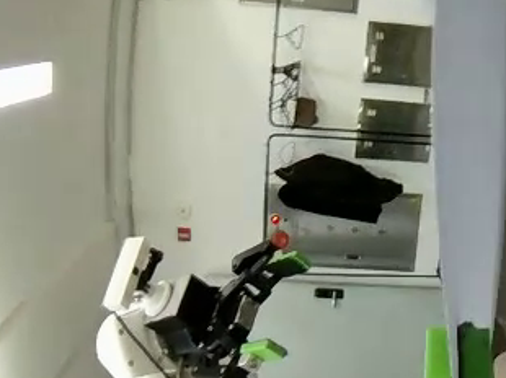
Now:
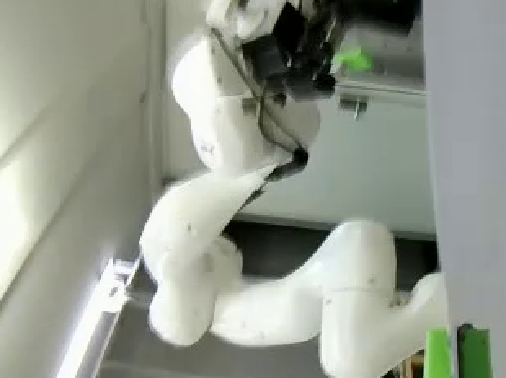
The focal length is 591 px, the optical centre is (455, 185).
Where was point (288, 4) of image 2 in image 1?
[193, 278]
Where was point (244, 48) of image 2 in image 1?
[151, 326]
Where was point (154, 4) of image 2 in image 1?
[120, 200]
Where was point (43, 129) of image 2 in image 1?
[14, 328]
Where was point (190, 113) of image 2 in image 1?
out of view
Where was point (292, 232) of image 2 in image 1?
out of view
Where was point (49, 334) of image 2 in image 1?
out of view
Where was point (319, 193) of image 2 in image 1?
out of view
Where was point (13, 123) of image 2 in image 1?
out of view
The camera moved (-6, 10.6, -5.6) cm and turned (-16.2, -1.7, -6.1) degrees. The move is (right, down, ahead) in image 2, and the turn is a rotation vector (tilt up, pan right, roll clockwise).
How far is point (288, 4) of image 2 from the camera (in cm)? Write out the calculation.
Same point in image 1: (193, 278)
Lens distortion: too large to triangulate
Depth by eye ~ 60.2 cm
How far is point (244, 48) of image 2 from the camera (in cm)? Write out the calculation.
Same point in image 1: (151, 326)
Lens distortion: too large to triangulate
Depth by eye ~ 60.6 cm
